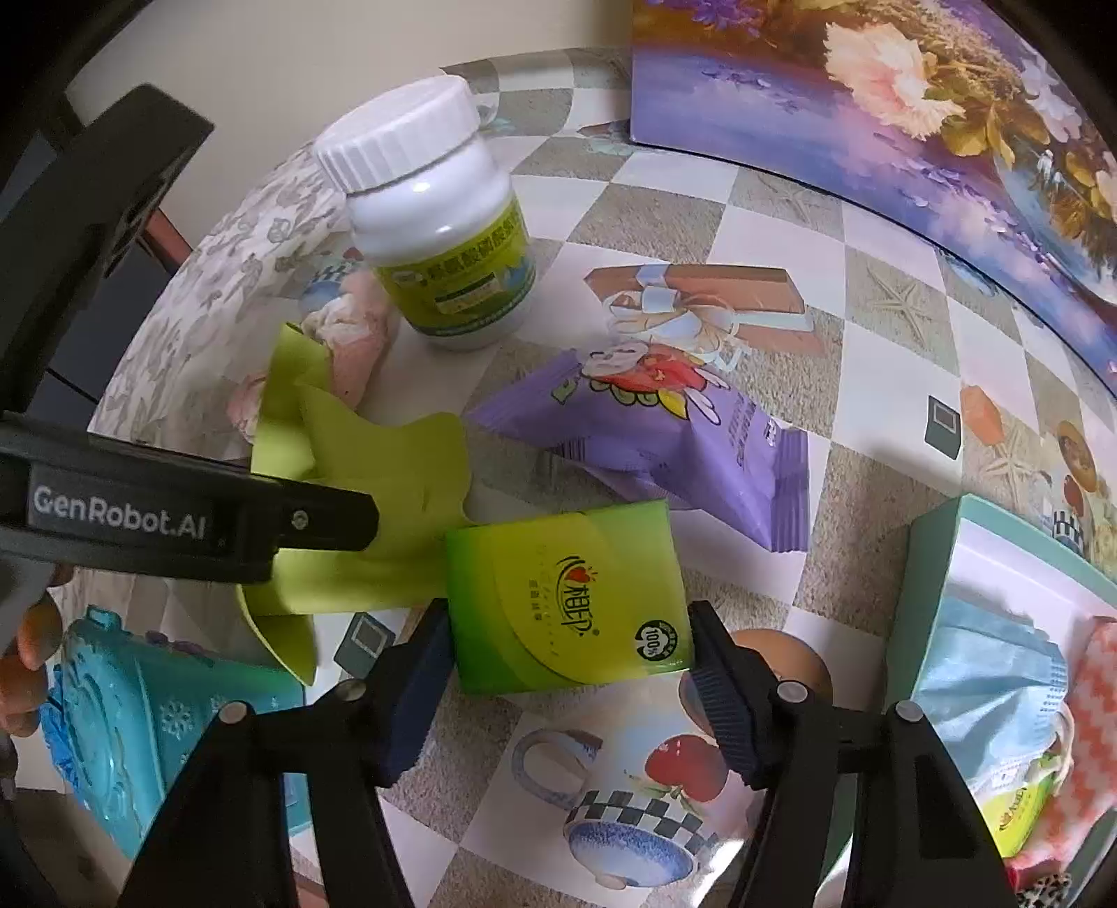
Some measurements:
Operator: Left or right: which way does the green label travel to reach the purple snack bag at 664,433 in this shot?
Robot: right
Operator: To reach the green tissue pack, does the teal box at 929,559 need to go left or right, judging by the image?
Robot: left
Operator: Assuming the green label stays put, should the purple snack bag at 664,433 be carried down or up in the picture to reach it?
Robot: up
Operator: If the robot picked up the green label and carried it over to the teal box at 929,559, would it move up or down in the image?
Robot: down
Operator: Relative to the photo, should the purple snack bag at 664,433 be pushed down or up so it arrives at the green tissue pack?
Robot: down
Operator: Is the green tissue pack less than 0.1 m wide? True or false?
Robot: True.
